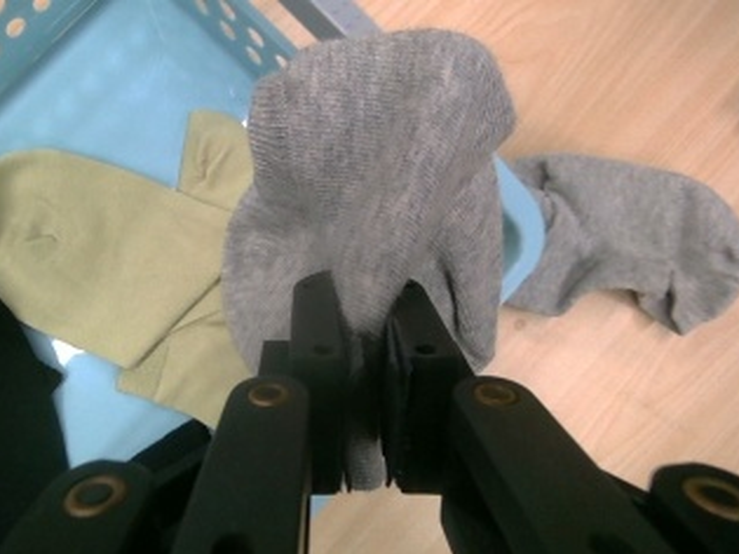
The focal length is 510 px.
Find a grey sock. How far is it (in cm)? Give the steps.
Pixel: (383, 118)
Opposite edges: (368, 38), (368, 353)
Apparent size = 353 - 38 = 315 px
True size: about 5.5 cm
Depth = focal length * true size / apparent size = 510 * 5.5 / 315 = 8.9 cm
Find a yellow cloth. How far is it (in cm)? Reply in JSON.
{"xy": [92, 247], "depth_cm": 22.3}
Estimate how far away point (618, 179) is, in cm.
24.7
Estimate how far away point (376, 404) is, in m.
0.096
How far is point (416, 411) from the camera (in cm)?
7.9
